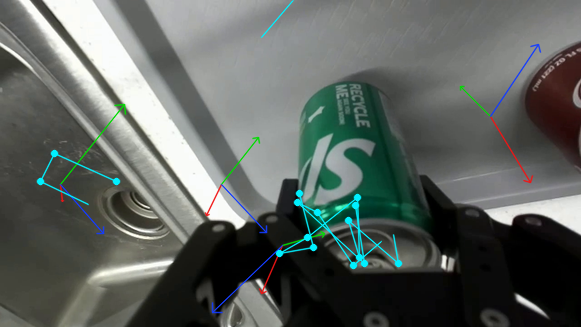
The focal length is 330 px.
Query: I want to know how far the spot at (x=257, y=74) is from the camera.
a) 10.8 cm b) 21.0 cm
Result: b) 21.0 cm
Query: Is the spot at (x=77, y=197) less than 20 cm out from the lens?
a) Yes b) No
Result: b) No
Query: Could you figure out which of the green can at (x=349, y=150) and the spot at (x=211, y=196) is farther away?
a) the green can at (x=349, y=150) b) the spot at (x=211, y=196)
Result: b) the spot at (x=211, y=196)
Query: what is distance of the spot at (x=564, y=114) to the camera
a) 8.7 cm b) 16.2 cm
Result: b) 16.2 cm
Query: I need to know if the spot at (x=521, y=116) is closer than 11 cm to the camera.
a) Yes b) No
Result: b) No
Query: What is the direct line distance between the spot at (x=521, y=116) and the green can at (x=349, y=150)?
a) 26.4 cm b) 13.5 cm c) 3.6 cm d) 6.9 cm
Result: b) 13.5 cm
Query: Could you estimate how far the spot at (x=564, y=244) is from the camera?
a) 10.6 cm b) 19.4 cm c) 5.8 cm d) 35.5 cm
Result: a) 10.6 cm
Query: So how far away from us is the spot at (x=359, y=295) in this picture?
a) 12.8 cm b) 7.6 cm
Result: b) 7.6 cm
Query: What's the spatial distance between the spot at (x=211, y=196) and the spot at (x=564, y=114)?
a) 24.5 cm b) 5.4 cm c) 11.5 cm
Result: a) 24.5 cm
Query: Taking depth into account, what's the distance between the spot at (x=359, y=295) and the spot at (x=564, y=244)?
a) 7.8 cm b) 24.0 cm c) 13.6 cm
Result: a) 7.8 cm
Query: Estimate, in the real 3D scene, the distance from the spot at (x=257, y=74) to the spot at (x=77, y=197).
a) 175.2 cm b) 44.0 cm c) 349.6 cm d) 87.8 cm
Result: b) 44.0 cm
